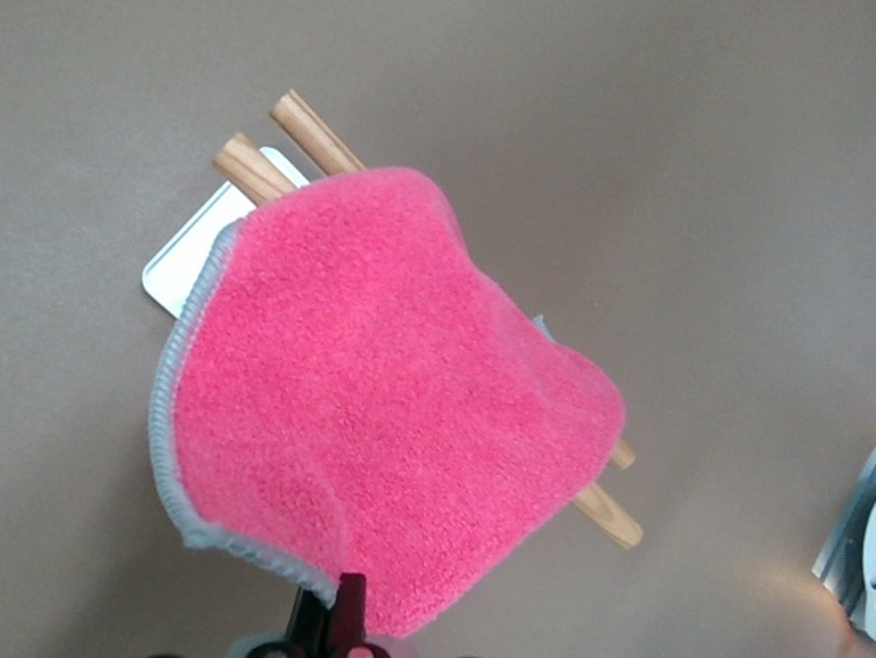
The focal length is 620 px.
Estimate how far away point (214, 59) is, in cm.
32.7
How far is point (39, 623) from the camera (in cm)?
28.9
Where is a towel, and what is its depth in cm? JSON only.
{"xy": [363, 415], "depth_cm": 18.2}
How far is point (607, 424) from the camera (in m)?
0.21
